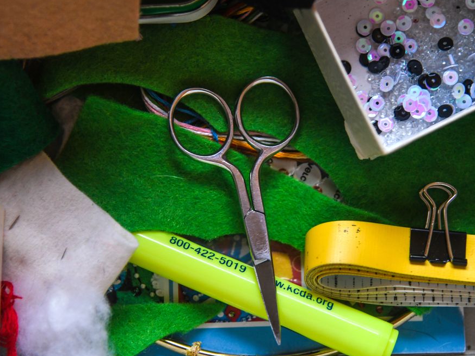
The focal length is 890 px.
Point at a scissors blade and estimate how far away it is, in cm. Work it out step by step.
Pixel: (269, 294)
Opposite edges: (262, 260), (278, 345)
Size in pixels = sqrt((278 - 262)^2 + (345 - 260)^2) = 86 px
Actual size: about 3.1 cm
Distance from the camera = focal length * actual size / size in pixels = 890 * 3.1 / 86 = 32.1 cm
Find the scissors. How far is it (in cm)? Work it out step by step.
Pixel: (255, 201)
Opposite edges: (216, 94), (278, 344)
Size in pixels = sqrt((278 - 216)^2 + (344 - 94)^2) = 258 px
Actual size: about 9.1 cm
Distance from the camera = focal length * actual size / size in pixels = 890 * 9.1 / 258 = 31.4 cm
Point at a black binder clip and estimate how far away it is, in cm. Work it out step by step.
Pixel: (435, 237)
Opposite edges: (435, 182), (438, 263)
Size in pixels = sqrt((438 - 435)^2 + (263 - 182)^2) = 81 px
Actual size: about 2.9 cm
Distance from the camera = focal length * actual size / size in pixels = 890 * 2.9 / 81 = 31.9 cm
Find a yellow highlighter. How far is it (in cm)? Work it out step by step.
Pixel: (250, 299)
Opposite edges: (134, 235), (393, 348)
Size in pixels = sqrt((393 - 134)^2 + (348 - 235)^2) = 283 px
Actual size: about 10.1 cm
Distance from the camera = focal length * actual size / size in pixels = 890 * 10.1 / 283 = 31.8 cm
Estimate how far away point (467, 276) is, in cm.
31.1
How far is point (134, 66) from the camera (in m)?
0.318
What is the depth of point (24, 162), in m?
0.315
